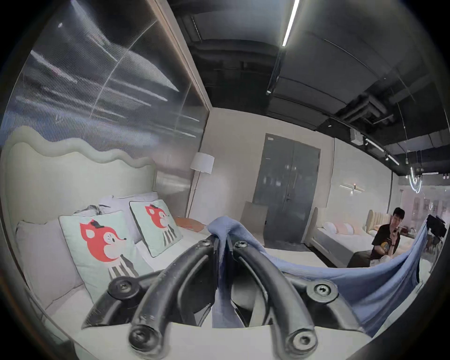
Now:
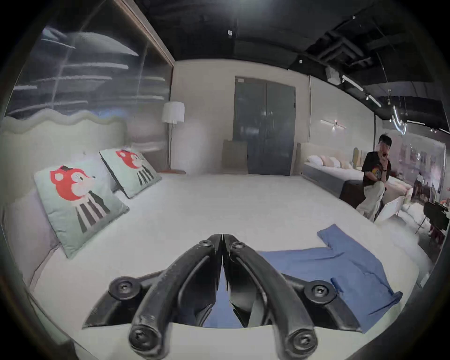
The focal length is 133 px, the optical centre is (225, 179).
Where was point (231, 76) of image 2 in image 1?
[262, 133]
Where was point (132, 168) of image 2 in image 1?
[159, 228]
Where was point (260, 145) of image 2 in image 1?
[278, 206]
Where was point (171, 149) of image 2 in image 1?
[192, 193]
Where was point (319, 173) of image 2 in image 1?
[331, 242]
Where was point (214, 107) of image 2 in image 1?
[241, 163]
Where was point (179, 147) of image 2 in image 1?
[201, 193]
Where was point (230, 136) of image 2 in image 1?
[251, 196]
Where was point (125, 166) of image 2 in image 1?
[152, 225]
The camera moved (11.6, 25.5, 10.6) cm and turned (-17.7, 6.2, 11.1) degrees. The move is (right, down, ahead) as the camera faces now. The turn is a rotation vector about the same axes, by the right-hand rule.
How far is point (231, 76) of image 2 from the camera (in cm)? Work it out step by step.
Match in image 1: (262, 133)
Lens distortion: too large to triangulate
Depth by eye ≈ 228.5 cm
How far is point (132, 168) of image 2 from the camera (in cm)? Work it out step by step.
Match in image 1: (159, 228)
Lens distortion: too large to triangulate
Depth by eye ≈ 77.7 cm
